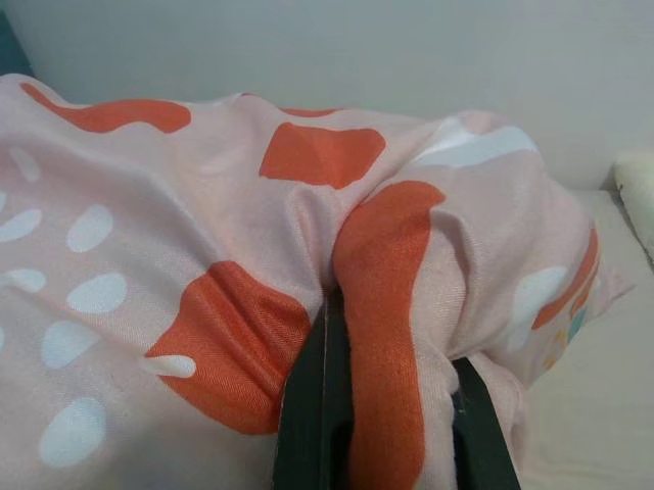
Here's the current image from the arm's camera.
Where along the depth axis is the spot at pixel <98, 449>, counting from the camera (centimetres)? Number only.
8.0
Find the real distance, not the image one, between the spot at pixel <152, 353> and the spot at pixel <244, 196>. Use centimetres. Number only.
4.5
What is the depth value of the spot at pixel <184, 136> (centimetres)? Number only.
12.5
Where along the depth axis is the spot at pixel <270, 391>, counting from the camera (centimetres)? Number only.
8.6
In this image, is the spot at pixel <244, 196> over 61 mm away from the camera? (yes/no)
yes
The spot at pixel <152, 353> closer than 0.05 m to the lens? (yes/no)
no
